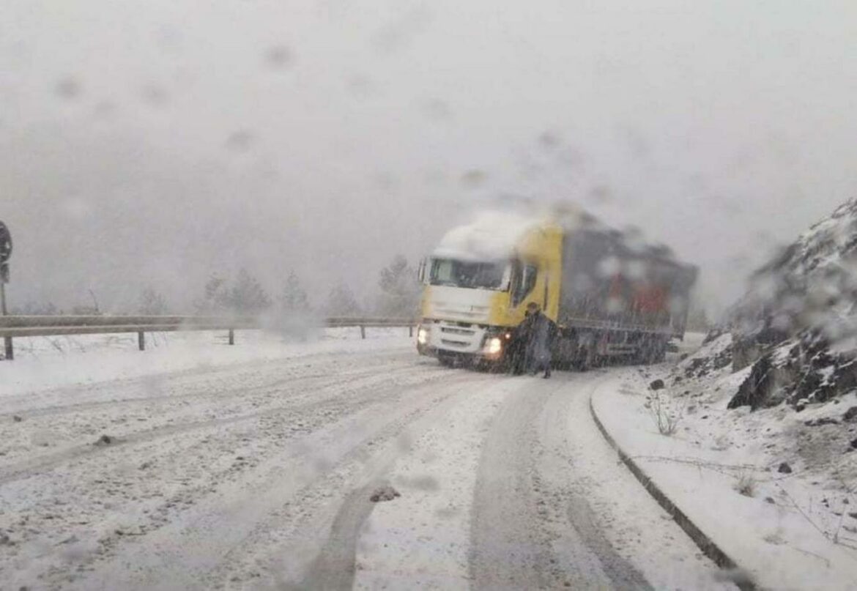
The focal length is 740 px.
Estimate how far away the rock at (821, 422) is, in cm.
740.2
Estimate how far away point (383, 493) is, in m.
5.76
